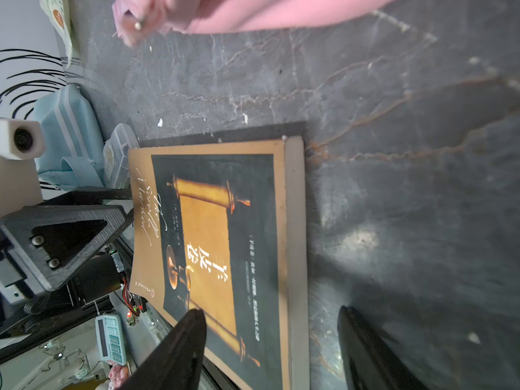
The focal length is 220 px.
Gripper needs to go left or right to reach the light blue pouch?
Left.
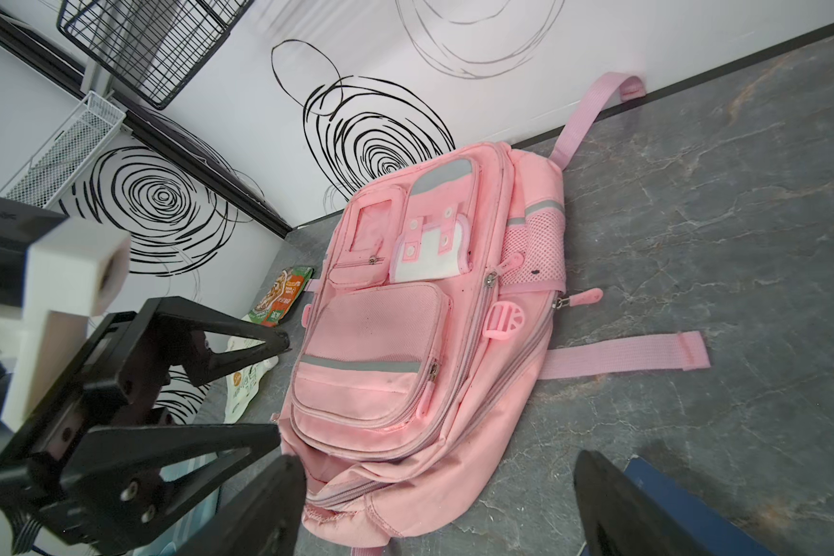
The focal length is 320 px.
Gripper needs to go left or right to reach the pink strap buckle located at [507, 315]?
Right.
